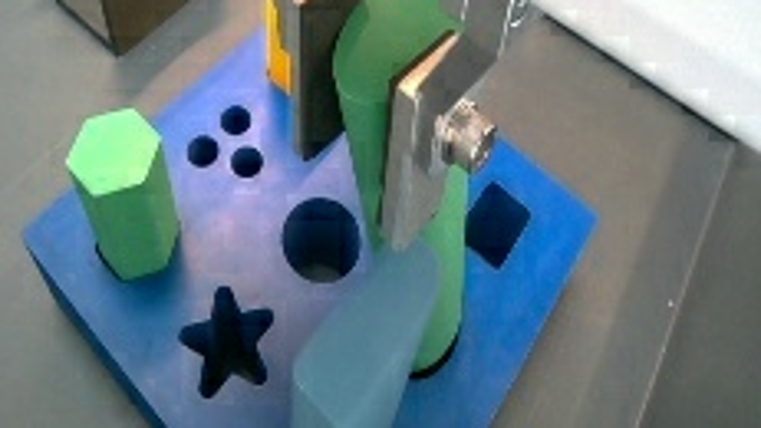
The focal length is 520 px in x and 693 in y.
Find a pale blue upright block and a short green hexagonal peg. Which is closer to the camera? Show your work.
Pale blue upright block: at (350, 413), depth: about 15.0 cm
Short green hexagonal peg: at (123, 195), depth: about 22.4 cm
Compare the depths: 15.0 < 22.4
Closer to the camera: pale blue upright block
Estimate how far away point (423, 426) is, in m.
0.238
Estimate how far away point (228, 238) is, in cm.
27.3
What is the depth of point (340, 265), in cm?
31.0
